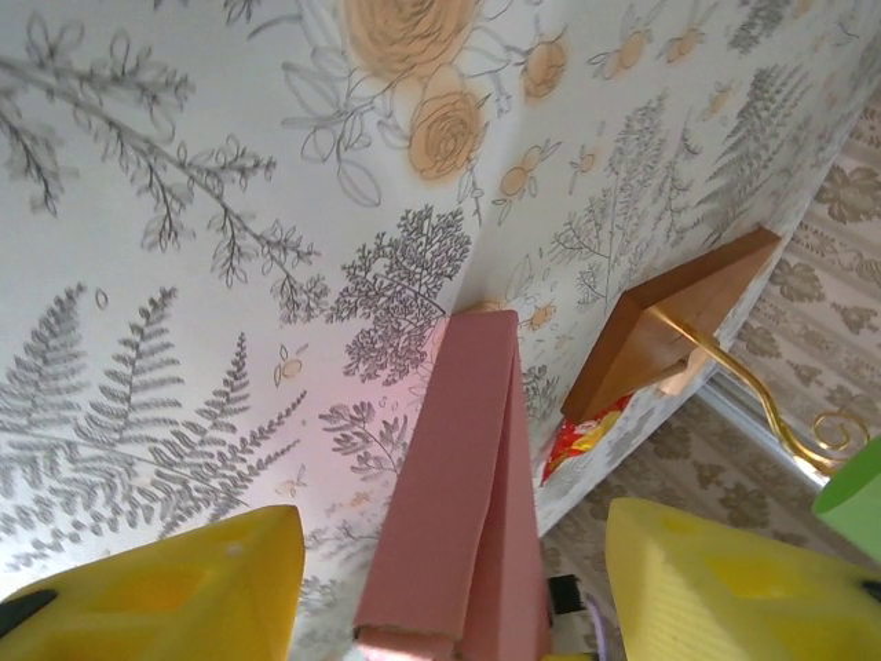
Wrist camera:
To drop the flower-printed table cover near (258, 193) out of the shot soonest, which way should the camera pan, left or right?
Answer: right
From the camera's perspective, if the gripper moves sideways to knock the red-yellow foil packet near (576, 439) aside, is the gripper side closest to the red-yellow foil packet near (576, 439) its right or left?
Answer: right
